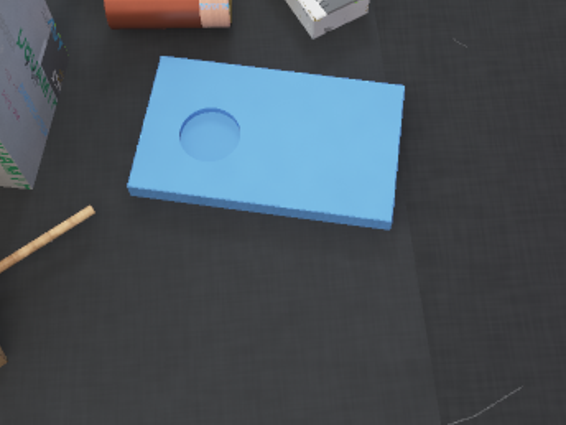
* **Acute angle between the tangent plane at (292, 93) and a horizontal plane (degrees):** 0°
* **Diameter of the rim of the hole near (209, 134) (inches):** 1 inch
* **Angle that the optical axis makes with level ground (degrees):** 67°
